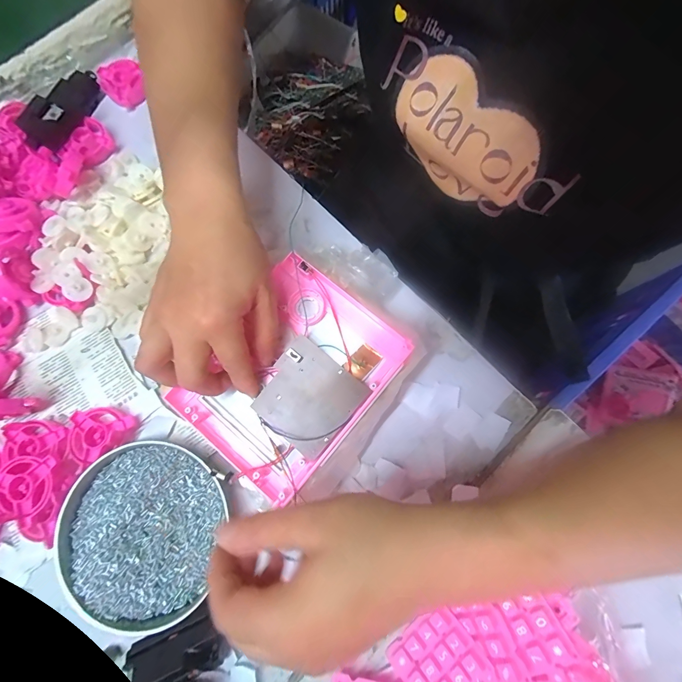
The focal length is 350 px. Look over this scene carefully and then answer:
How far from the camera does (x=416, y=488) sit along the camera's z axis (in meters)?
0.297

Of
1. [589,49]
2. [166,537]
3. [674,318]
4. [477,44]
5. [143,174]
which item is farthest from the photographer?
[674,318]

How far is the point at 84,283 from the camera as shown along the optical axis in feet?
1.058

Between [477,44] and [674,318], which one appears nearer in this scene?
[477,44]

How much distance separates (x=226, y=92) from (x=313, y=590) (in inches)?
12.23

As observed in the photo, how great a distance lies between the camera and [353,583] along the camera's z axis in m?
0.159

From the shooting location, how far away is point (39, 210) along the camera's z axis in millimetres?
345

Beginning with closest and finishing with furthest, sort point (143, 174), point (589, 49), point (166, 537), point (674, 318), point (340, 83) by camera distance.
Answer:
point (589, 49)
point (166, 537)
point (143, 174)
point (674, 318)
point (340, 83)

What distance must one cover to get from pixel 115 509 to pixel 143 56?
0.342 m

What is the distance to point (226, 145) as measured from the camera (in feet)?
0.802

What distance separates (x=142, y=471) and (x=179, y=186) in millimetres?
226

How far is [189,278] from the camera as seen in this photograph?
22.6 cm

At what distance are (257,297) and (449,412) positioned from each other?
0.631ft

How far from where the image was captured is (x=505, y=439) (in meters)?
0.303

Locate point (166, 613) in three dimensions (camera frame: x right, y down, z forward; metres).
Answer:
(-0.136, 0.213, 0.270)

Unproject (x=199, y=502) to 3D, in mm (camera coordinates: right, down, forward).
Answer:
(-119, 135, 290)

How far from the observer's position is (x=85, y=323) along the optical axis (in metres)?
0.329

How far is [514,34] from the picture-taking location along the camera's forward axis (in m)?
0.170

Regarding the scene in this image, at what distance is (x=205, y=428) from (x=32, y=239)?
0.846ft

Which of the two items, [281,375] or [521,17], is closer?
[521,17]

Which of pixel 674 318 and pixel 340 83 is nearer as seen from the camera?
pixel 674 318

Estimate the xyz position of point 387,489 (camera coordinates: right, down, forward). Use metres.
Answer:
(0.040, 0.127, 0.296)

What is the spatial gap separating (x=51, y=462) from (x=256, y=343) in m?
0.198
